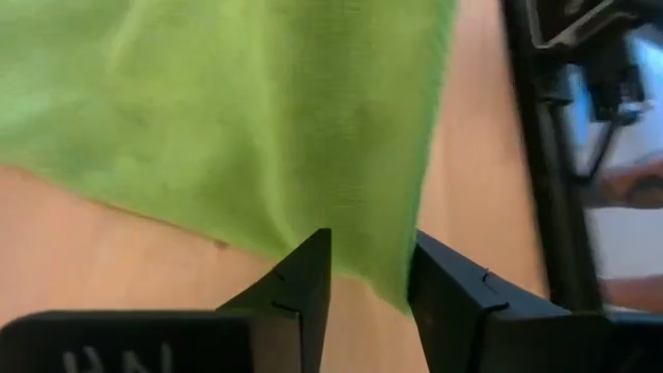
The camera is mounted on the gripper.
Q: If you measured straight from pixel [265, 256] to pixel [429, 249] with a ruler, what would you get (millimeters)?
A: Just about 69 millimeters.
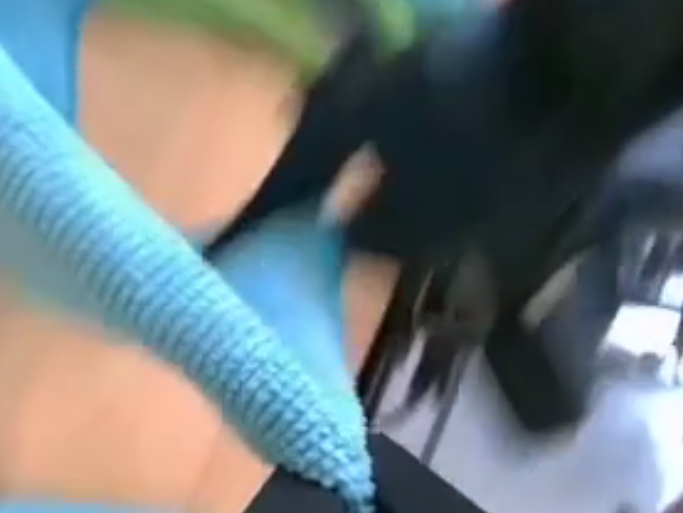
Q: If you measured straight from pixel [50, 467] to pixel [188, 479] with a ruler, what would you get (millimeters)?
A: Just about 84 millimeters.
